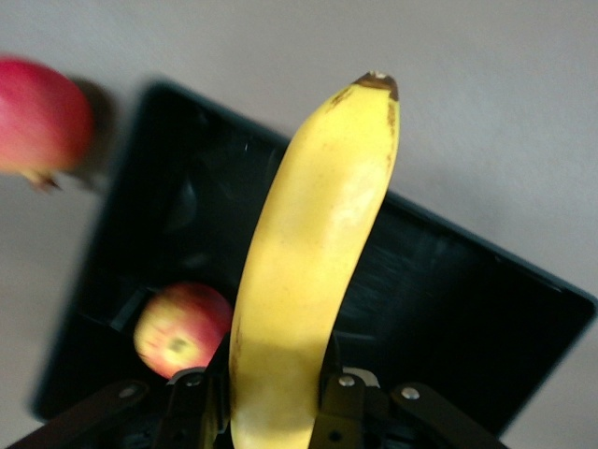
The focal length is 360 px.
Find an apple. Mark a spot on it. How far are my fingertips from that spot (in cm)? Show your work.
Where the fingertips would meet: pixel (279, 365), depth ≈ 16.4 cm
Apple: pixel (182, 330), depth ≈ 26.8 cm
Forward = object depth − fingertip depth = 26.8 − 16.4 = 10.4 cm
Right of the fingertips ≈ -7.8 cm
Down from the fingertips ≈ 1.4 cm
Total distance = √(forward² + right² + down²) = √(10.4² + (-7.8)² + 1.4²) = 13.1 cm
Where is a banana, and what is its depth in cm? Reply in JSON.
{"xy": [312, 253], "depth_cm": 11.2}
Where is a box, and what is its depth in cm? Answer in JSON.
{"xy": [458, 309], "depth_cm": 34.6}
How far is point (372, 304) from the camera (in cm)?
33.9
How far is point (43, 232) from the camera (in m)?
0.31
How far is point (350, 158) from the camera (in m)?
0.11
